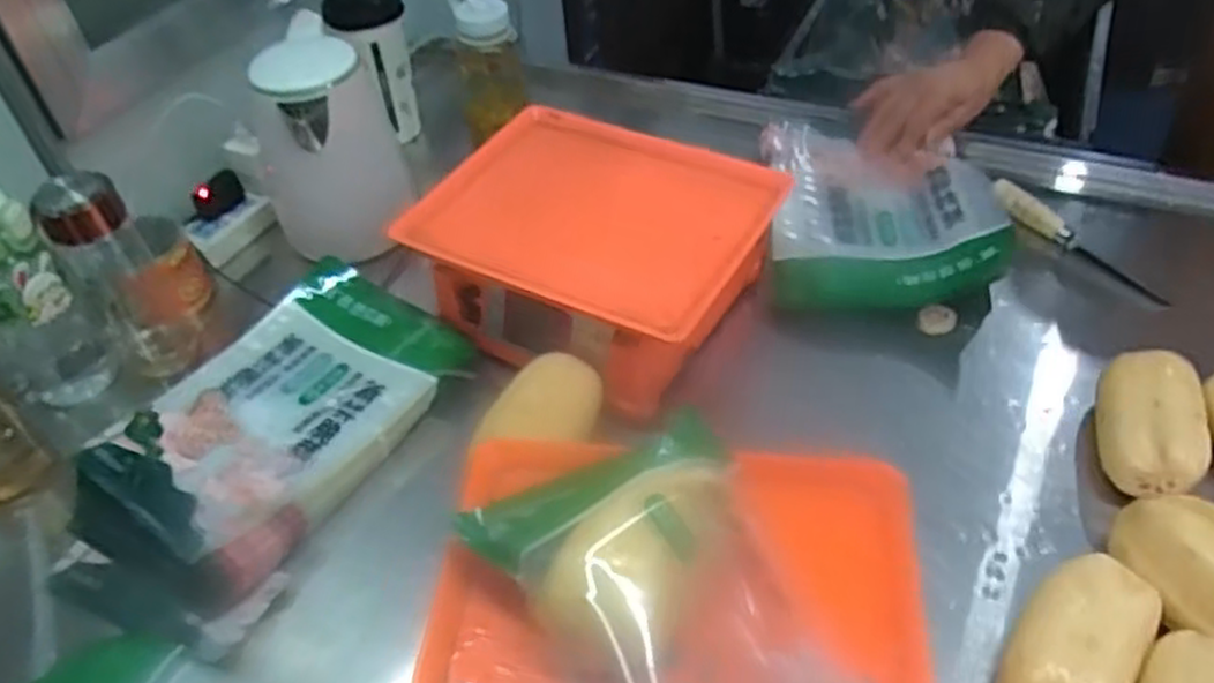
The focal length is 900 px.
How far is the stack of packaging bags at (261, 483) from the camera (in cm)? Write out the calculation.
Opposite edges: (378, 286), (98, 616)
Real size ≈ 38.2 cm
Apparent size = √((378 - 98)² + (616 - 286)²) = 433 px
Depth = focal length · real size / apparent size = 900 · 38.2 / 433 = 79.4 cm
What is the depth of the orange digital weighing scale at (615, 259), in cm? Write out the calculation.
Opposite edges: (439, 181), (730, 308)
Real size ≈ 29.9 cm
Apparent size = √((730 - 439)² + (308 - 181)²) = 318 px
Depth = focal length · real size / apparent size = 900 · 29.9 / 318 = 84.6 cm
